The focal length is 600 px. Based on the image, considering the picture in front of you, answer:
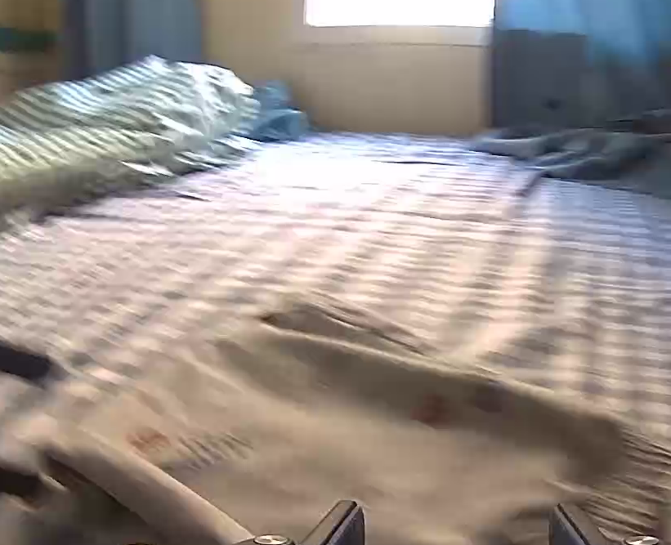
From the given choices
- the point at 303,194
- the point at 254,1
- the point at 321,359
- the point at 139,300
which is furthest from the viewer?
the point at 254,1

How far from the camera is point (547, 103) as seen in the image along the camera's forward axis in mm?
1368

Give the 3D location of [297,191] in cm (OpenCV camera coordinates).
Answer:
(-5.8, -11.9, 89.9)

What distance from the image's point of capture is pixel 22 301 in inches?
21.73

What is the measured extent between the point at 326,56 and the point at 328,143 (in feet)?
1.033

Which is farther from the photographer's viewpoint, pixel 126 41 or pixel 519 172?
pixel 126 41

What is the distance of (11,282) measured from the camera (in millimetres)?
614

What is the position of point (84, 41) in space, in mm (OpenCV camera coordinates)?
(-762, -696, 1618)

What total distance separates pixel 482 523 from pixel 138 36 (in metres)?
1.659

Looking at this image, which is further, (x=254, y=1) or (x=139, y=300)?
(x=254, y=1)

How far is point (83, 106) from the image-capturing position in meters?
1.145

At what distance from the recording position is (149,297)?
0.535m

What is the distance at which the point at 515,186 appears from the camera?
36.09 inches

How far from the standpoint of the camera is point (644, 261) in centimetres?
58.3

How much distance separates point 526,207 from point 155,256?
1.559ft

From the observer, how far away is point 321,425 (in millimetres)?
275

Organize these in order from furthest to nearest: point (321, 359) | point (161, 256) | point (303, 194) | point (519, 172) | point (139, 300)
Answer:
point (519, 172)
point (303, 194)
point (161, 256)
point (139, 300)
point (321, 359)

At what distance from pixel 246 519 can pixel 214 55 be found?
1.615 meters

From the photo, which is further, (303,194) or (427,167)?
(427,167)

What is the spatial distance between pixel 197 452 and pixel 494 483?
0.130 metres

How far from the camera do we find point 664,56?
1.208 meters

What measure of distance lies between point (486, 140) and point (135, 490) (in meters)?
1.145

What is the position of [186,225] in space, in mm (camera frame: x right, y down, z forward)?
(-190, -62, 762)
